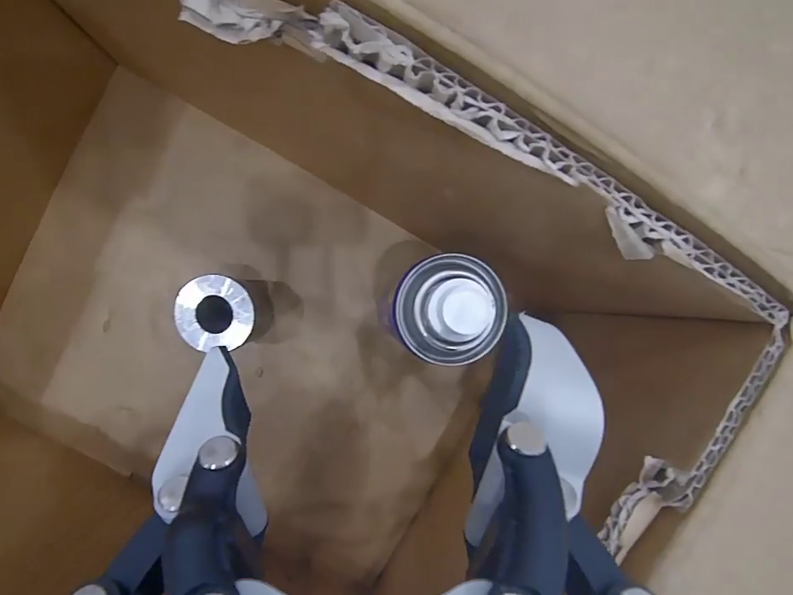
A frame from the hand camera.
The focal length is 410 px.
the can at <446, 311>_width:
1.7 in
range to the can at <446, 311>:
5.7 in
